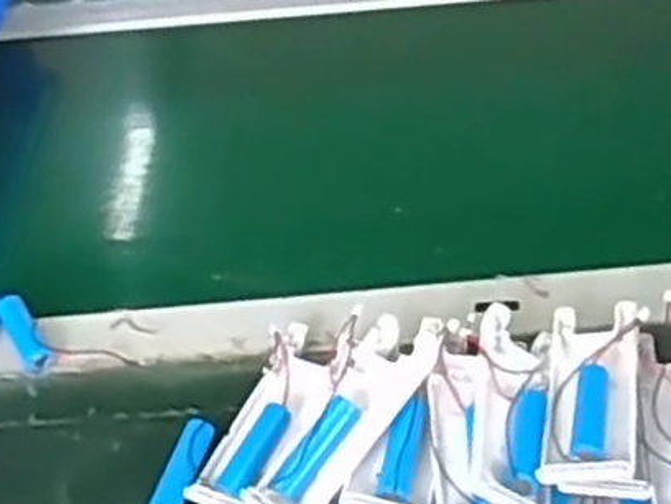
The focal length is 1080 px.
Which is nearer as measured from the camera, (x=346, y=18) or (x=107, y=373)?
(x=107, y=373)

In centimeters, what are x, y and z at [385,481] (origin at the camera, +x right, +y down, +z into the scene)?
(2.2, 9.8, 46.5)

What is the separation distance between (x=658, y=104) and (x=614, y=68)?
1.65 inches

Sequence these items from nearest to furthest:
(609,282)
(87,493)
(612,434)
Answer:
(612,434)
(87,493)
(609,282)

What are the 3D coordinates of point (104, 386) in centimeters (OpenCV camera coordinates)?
(-11.5, 6.7, 55.3)

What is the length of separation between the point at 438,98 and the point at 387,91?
0.038 m

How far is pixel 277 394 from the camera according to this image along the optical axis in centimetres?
52.7

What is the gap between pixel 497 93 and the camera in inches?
30.29

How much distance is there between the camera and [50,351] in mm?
566

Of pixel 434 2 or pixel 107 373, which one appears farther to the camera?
pixel 434 2

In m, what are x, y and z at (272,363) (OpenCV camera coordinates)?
(-0.031, 0.054, 0.537)

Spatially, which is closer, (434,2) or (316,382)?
(316,382)

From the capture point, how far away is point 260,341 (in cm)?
56.4

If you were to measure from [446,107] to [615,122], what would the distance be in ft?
0.407

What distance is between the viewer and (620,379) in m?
0.476

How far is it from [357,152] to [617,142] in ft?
0.622

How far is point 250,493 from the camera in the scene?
1.588ft

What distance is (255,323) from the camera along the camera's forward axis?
572 millimetres

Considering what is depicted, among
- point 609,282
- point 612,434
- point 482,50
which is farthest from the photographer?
point 482,50

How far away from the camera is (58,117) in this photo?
820 millimetres

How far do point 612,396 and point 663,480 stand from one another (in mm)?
41

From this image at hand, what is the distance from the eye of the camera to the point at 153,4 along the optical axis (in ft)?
2.701

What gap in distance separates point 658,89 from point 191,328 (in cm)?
39.8
